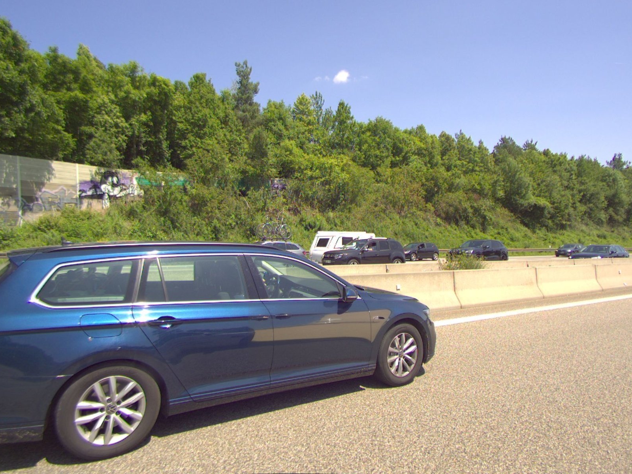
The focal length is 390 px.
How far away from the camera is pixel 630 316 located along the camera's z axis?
818 centimetres

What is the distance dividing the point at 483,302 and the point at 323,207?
3528 cm

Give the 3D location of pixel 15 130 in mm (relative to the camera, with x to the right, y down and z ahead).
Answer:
(-21286, -7263, 26510)

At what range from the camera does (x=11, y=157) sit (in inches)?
982

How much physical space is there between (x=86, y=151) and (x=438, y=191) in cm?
4292

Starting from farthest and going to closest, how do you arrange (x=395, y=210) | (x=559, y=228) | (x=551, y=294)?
(x=559, y=228), (x=395, y=210), (x=551, y=294)

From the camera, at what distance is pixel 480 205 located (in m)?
54.2

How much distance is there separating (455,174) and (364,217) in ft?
60.8

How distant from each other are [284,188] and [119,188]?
53.0 ft

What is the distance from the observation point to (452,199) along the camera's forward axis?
52.5 m

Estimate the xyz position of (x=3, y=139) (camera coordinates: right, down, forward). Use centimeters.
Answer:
(-2099, -632, 2509)

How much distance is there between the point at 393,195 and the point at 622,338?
42.3 metres

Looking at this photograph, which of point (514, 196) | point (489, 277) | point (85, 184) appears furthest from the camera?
point (514, 196)

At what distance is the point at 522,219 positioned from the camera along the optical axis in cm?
6575

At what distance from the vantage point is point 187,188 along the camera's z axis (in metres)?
33.7

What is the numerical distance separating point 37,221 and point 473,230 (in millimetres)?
48501

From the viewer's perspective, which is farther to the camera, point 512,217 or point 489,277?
point 512,217

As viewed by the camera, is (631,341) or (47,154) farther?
(47,154)

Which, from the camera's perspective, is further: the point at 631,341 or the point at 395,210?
the point at 395,210

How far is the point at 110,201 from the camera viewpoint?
1215 inches

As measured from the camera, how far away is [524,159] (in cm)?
6889

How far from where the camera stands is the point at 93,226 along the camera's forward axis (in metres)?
26.8

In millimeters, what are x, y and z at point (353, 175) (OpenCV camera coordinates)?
(3985, -6358, 42147)
